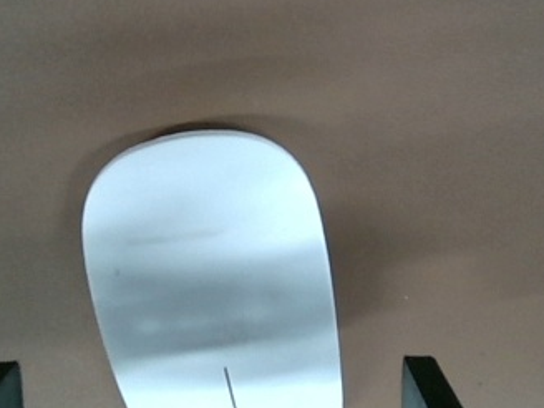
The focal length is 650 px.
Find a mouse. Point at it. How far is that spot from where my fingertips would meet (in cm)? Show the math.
Where the fingertips would meet: pixel (215, 371), depth ≈ 16.4 cm
Mouse: pixel (204, 244), depth ≈ 15.4 cm
Ahead = object depth - fingertip depth = 15.4 - 16.4 = -1.0 cm
Right of the fingertips ≈ -0.2 cm
Down from the fingertips ≈ -3.4 cm
Total distance = sqrt(ahead^2 + right^2 + down^2) = sqrt((-1.0)^2 + (-0.2)^2 + (-3.4)^2) = 3.5 cm
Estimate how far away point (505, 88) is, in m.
0.156
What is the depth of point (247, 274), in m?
0.157
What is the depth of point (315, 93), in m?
0.155
